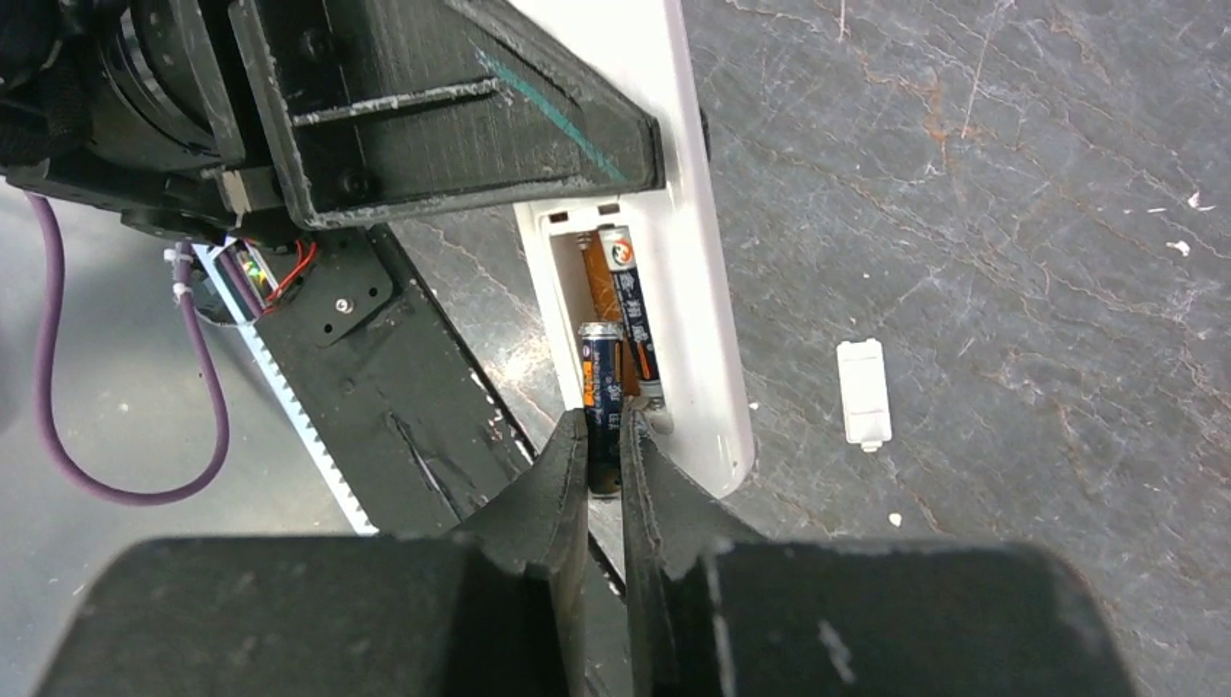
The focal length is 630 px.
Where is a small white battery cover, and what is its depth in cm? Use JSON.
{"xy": [863, 392], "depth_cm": 35.1}
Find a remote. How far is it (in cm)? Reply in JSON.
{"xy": [697, 276], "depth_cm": 13.6}
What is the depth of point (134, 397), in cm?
45.0
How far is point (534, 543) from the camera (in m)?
0.073
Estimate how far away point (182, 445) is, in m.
0.440
